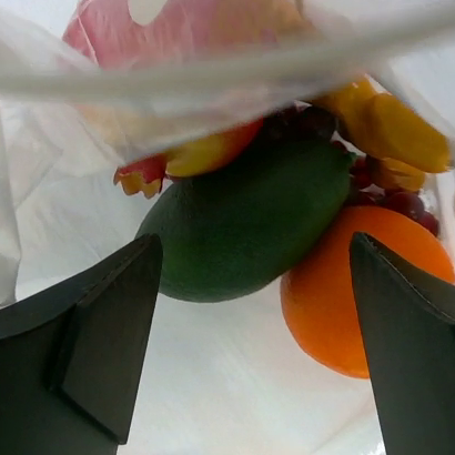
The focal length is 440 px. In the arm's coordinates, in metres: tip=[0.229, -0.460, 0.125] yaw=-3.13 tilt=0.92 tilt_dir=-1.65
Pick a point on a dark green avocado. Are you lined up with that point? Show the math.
Dark green avocado: pixel (245, 222)
Where the gripper would land if lowered vertically: (250, 242)
Gap right in the image ≈ -0.002 m
Gap up in the image ≈ 0.008 m
Image right, in the arm's axes = (cos(yaw), sin(yaw)) = (cos(-3.13), sin(-3.13)) = (-1.000, -0.012)
Image up, in the arm's axes = (-sin(yaw), cos(yaw)) = (0.012, -1.000)
Move = gap right * image right + gap up * image up = -0.002 * (-1.000, -0.012) + 0.008 * (0.012, -1.000) = (0.002, -0.008) m
Target = tip + move = (0.229, -0.460) + (0.002, -0.008) = (0.231, -0.468) m
Distance to move = sqrt(0.002^2 + (-0.008)^2) = 0.008 m
Lined up (within 0.02 m)? 0.008 < 0.02, so yes
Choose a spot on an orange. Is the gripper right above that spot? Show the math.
Orange: pixel (324, 294)
Where the gripper would land if lowered vertically: (250, 242)
Gap right in the image ≈ 0.030 m
Gap up in the image ≈ -0.021 m
Image right, in the arm's axes = (cos(yaw), sin(yaw)) = (cos(-3.13), sin(-3.13)) = (-1.000, -0.012)
Image up, in the arm's axes = (-sin(yaw), cos(yaw)) = (0.012, -1.000)
Move = gap right * image right + gap up * image up = 0.030 * (-1.000, -0.012) + (-0.021) * (0.012, -1.000) = (-0.030, 0.021) m
Target = tip + move = (0.229, -0.460) + (-0.030, 0.021) = (0.199, -0.439) m
Distance to move = sqrt((-0.030)^2 + 0.021^2) = 0.037 m
Lined up (within 0.02 m)? 0.037 >= 0.02, so no
